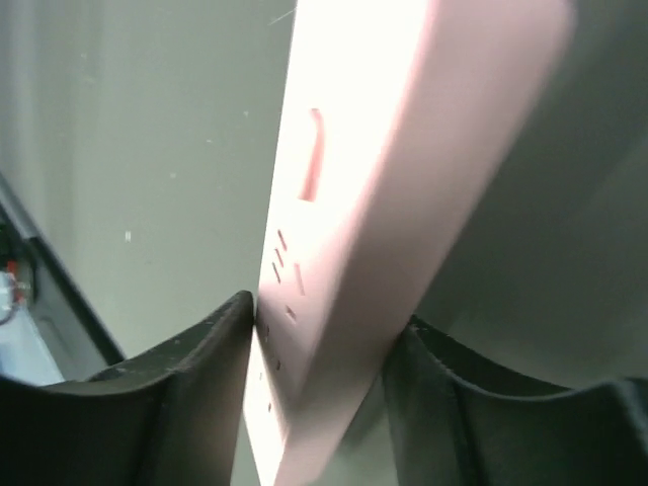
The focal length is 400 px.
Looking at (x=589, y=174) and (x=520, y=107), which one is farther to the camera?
(x=589, y=174)

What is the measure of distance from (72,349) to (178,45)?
1.239 ft

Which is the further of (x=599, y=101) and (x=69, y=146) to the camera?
(x=69, y=146)

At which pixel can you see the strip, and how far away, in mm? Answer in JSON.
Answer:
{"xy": [365, 203], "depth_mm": 75}

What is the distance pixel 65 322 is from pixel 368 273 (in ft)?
1.542

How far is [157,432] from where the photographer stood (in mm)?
64

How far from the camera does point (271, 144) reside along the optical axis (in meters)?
0.186

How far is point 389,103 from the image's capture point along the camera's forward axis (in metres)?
0.063

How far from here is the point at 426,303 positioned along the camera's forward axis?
0.484 ft

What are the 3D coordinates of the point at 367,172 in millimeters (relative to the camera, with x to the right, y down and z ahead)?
(8, -13, 72)

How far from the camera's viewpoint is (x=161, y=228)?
27.0cm

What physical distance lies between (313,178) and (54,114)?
0.392 m

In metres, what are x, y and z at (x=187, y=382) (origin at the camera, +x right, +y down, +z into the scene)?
(-0.027, 0.027, 0.078)

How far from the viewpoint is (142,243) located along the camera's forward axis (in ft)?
0.964

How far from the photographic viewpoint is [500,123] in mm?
69

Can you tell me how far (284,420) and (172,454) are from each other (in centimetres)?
6.5

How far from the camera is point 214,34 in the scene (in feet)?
0.654
